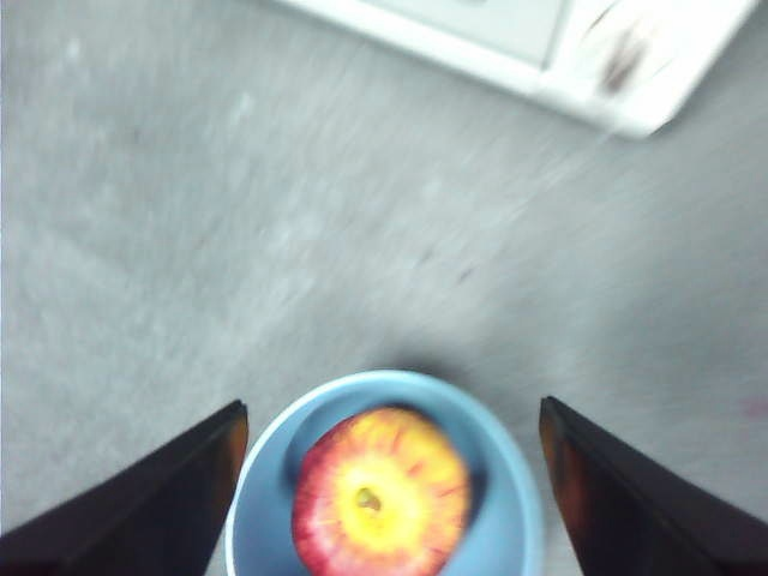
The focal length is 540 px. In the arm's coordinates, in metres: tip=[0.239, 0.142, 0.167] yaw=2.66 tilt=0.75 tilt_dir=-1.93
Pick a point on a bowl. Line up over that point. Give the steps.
Bowl: pixel (511, 481)
Going straight down, the gripper lands at: (421, 450)
Offset right in the image ≈ 0.036 m
Offset up in the image ≈ -0.010 m
Image right, in the arm's axes = (cos(yaw), sin(yaw)) = (cos(2.66), sin(2.66)) = (-0.886, 0.463)
Image up, in the arm's axes = (-sin(yaw), cos(yaw)) = (-0.463, -0.886)
Move = offset right × image right + offset up × image up = 0.036 × (-0.886, 0.463) + (-0.010) × (-0.463, -0.886) = (-0.027, 0.026) m
New position = tip + move = (0.239, 0.142) + (-0.027, 0.026) = (0.212, 0.168) m
Length of the move = √((-0.027)² + 0.026²) = 0.037 m
Lined up before the move (within 0.02 m)? 0.037 ≥ 0.02, so no
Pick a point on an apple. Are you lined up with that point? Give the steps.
Apple: pixel (378, 503)
Going straight down, the gripper lands at: (421, 450)
Offset right in the image ≈ -0.016 m
Offset up in the image ≈ -0.019 m
Image right, in the arm's axes = (cos(yaw), sin(yaw)) = (cos(2.66), sin(2.66)) = (-0.886, 0.463)
Image up, in the arm's axes = (-sin(yaw), cos(yaw)) = (-0.463, -0.886)
Move = offset right × image right + offset up × image up = -0.016 × (-0.886, 0.463) + (-0.019) × (-0.463, -0.886) = (0.023, 0.009) m
New position = tip + move = (0.239, 0.142) + (0.023, 0.009) = (0.262, 0.151) m
Length of the move = √(0.023² + 0.009²) = 0.025 m
Lined up (within 0.02 m)? 0.025 ≥ 0.02, so no
